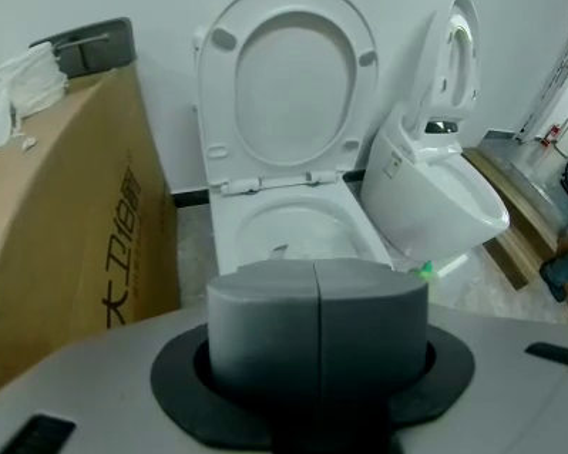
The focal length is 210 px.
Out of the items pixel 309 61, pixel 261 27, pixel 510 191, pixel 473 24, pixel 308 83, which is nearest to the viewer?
pixel 261 27

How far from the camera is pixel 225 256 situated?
41.6 cm

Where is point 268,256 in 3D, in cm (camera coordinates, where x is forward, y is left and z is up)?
(63.0, 4.5, -8.7)

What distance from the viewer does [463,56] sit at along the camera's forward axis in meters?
0.51

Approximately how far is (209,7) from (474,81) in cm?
103.6

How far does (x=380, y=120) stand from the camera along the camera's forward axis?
81.5 centimetres

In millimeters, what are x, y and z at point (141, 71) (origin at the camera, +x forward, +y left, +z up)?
(444, 409, 399)

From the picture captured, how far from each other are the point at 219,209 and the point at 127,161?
0.785 feet

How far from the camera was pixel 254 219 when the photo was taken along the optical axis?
52.4 cm

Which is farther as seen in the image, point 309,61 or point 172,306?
point 172,306

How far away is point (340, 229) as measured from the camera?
21.98 inches

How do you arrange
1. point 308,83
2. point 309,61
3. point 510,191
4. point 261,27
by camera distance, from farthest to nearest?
point 510,191
point 308,83
point 309,61
point 261,27

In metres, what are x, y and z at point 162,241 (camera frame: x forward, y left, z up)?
(0.638, 0.371, -0.053)

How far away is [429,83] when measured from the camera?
493mm

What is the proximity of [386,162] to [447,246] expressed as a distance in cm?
42.2

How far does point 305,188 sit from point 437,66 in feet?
1.96

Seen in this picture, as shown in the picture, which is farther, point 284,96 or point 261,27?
point 284,96

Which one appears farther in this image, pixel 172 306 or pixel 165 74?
pixel 172 306

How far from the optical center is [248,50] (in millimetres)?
272

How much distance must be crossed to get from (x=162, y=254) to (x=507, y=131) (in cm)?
283.0

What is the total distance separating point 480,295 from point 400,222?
23.83 inches

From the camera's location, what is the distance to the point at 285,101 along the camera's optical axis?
360mm

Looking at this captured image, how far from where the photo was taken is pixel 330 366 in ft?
0.19
